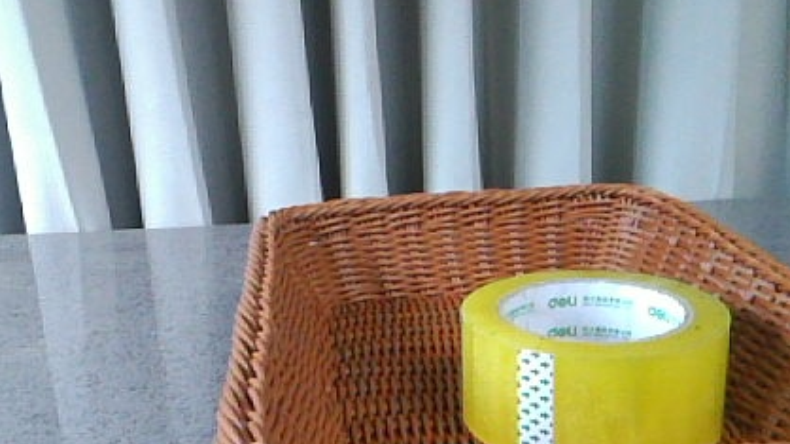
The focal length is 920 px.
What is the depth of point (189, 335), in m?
0.531
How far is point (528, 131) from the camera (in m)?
0.770
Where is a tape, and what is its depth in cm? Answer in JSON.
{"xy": [592, 365], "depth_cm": 33.6}
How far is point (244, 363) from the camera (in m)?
0.328
